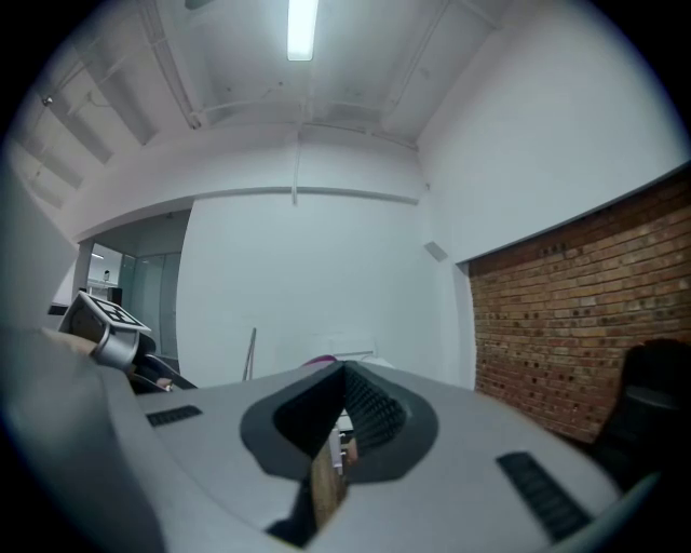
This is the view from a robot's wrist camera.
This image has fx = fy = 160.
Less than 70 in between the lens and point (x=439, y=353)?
yes

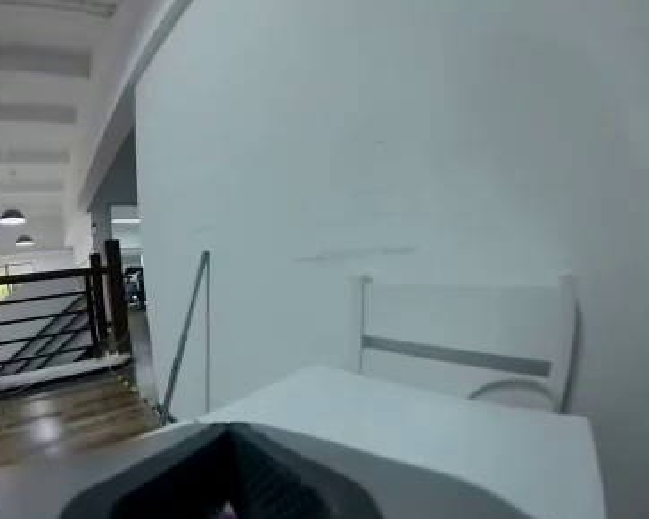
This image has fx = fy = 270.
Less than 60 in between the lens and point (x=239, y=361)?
yes

